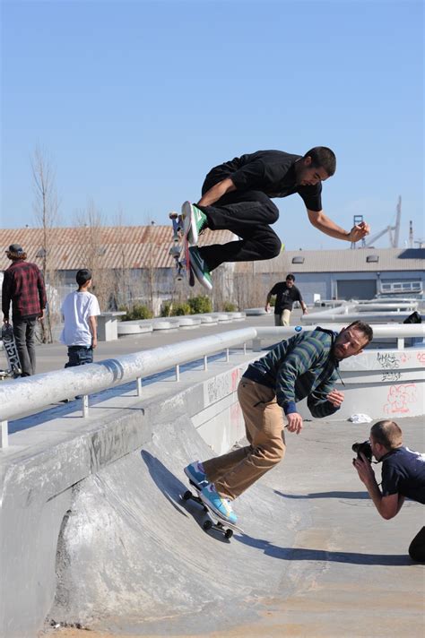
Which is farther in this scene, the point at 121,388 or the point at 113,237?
the point at 113,237

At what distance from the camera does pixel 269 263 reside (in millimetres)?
69812

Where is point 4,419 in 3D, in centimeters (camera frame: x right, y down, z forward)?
(-104, 50, 443)

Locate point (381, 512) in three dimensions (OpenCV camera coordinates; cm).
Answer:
(122, 140, 640)

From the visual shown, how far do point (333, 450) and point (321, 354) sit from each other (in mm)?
4863

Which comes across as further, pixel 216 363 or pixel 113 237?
pixel 113 237

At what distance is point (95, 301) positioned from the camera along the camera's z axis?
10445 mm

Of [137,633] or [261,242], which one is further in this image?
[261,242]

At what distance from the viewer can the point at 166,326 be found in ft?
103

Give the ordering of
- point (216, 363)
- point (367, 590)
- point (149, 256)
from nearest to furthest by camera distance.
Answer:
1. point (367, 590)
2. point (216, 363)
3. point (149, 256)

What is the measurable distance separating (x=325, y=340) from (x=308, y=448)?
16.4 feet

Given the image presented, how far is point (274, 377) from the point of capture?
22.0 ft

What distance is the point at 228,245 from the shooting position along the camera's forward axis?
6.88m

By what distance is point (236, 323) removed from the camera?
3841 cm

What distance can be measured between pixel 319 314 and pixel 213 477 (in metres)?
10.6

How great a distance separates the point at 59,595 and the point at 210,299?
42.4 m

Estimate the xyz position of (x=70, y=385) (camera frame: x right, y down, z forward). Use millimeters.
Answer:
(-844, 397, 5277)

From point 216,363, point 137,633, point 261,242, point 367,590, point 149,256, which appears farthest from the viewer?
point 149,256

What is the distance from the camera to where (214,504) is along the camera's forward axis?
20.7 feet

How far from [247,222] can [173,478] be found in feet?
6.52

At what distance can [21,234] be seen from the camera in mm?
62281

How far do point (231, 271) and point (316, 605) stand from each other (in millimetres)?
51211

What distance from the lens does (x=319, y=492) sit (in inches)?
352
